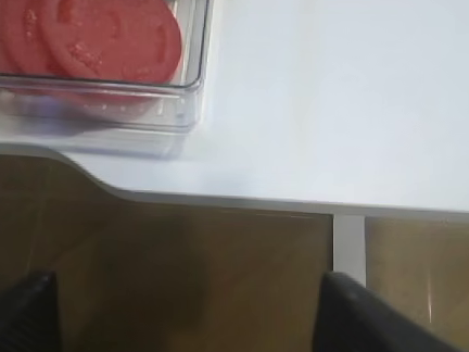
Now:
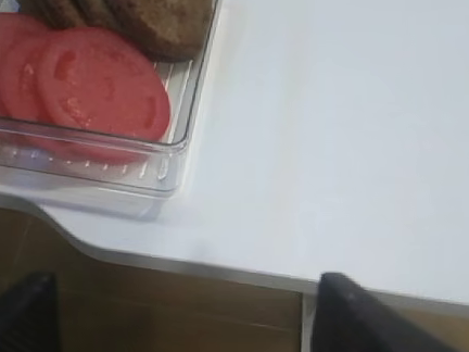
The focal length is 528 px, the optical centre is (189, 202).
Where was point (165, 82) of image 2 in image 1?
[173, 5]
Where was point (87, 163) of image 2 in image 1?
[104, 106]
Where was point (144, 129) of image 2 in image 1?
[157, 65]
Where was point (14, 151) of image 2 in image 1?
[30, 100]
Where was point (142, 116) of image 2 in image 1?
[153, 49]
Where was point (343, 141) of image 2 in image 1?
[365, 51]
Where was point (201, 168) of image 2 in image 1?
[218, 98]
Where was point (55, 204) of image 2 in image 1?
[79, 150]
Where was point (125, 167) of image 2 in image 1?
[142, 106]
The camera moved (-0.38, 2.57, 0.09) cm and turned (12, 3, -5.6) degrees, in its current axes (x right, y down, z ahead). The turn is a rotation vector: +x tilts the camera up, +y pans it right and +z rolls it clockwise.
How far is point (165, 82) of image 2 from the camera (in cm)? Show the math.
Same point in image 1: (173, 5)
Lens distortion: small
With the camera's turn undone = (173, 5) rotated by (-12, -3, 5.6) degrees = (160, 121)
Shift in y = 121 - 82 = 39 px
Pixels from centre = 121 - 202 = -81 px
Depth = (focal length · move down - pixels from centre · move ahead) / shift = (528 · 2.57 - (-81) · 0.09) / 39 = (1356.96 - (-7.29)) / 39 = 1364.25 / 39 = 35.0 cm
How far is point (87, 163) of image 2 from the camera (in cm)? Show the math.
Same point in image 1: (104, 106)
Lens distortion: small
With the camera's turn undone = (104, 106) rotated by (-12, -3, 5.6) degrees = (81, 208)
Shift in y = 208 - 163 = 45 px
Pixels from centre = 208 - 202 = 6 px
Depth = (focal length · move down - pixels from centre · move ahead) / shift = (528 · 2.57 - 6 · 0.09) / 45 = (1356.96 - 0.54) / 45 = 1356.42 / 45 = 30.1 cm
